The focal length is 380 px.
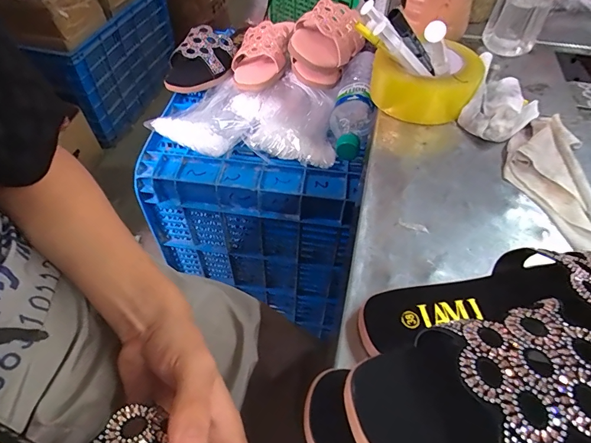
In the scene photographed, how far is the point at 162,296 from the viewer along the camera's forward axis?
0.964ft

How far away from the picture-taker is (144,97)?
173.3 centimetres

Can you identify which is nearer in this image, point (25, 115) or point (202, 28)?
point (25, 115)

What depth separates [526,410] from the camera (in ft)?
0.55

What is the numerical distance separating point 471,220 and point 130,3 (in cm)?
163.8

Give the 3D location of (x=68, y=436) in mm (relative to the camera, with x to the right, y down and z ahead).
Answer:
(-160, 152, 268)

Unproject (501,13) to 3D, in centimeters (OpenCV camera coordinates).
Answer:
(29.4, -29.8, 54.4)

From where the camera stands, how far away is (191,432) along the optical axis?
197 millimetres

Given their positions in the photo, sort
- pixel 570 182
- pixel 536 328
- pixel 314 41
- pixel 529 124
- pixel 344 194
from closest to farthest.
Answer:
pixel 536 328, pixel 570 182, pixel 529 124, pixel 344 194, pixel 314 41

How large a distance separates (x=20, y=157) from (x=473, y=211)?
38.4 centimetres

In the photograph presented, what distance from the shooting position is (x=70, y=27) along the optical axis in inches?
50.45

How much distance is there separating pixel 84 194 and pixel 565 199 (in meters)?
0.44

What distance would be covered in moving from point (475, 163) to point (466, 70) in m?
0.14

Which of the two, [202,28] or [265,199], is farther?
[202,28]

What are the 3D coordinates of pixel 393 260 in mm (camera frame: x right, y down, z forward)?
(83, 33, 322)

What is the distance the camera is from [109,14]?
1421mm

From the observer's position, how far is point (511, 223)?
1.127ft

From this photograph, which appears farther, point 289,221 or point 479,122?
point 289,221

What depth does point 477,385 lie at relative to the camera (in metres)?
0.18

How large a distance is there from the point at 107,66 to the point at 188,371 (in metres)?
1.57

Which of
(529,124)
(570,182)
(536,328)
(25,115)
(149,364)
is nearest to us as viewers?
(536,328)

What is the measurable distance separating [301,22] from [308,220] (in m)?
0.32

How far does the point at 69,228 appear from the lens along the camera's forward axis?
32.2cm
